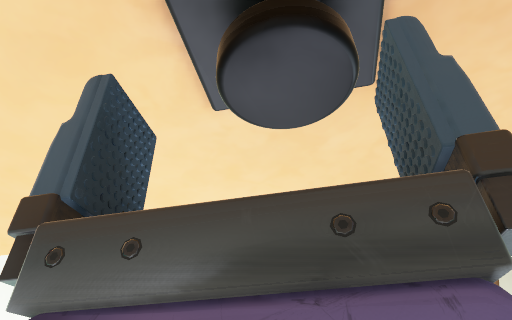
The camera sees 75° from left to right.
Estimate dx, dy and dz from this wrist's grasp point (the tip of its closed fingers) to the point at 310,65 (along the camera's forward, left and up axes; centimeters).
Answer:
(1.5, -2.5, 1.3)

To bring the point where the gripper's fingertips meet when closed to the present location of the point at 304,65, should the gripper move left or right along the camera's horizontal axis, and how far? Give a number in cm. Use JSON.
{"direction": "right", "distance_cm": 2.3}

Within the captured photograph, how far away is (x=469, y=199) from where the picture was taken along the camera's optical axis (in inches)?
2.39

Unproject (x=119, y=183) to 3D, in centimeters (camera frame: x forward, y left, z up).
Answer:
(11.4, 4.7, -0.8)

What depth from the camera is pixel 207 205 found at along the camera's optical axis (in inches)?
2.80

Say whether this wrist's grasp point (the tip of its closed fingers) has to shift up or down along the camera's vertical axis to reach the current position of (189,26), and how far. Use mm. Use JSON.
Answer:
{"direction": "up", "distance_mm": 43}

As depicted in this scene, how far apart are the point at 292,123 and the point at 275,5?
0.060 meters

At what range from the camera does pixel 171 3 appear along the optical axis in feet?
0.543

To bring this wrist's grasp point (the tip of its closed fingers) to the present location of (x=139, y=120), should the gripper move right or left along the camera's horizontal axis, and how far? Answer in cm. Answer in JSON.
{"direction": "left", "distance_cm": 4.6}

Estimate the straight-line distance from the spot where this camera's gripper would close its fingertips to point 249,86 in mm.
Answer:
25

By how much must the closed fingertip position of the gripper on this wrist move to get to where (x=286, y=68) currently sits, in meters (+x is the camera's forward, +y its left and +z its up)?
(0.016, -0.015, 0.012)

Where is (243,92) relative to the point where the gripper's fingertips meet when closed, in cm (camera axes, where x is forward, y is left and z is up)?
(2.7, 0.4, 0.4)

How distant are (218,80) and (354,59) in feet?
0.198

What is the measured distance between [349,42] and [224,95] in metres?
0.060

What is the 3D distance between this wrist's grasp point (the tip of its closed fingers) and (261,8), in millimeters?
34

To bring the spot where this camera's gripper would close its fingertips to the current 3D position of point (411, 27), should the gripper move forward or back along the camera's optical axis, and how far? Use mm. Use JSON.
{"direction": "back", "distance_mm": 28}

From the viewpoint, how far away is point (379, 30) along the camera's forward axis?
182mm

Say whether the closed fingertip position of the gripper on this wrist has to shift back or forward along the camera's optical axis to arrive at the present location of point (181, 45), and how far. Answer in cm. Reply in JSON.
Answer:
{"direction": "forward", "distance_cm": 6.6}

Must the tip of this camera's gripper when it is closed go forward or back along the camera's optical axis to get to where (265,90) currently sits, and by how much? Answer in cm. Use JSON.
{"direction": "forward", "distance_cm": 2.6}

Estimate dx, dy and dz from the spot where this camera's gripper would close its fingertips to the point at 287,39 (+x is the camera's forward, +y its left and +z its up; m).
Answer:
(0.005, -0.014, 0.020)
